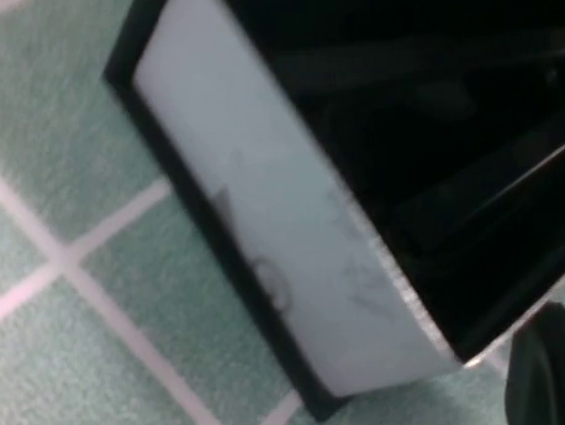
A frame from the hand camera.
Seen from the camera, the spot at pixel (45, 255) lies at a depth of 11.4 cm.
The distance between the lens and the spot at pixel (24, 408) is 10.6 cm.
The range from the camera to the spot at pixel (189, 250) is 12.4 cm.
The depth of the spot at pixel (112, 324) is 11.5 cm.
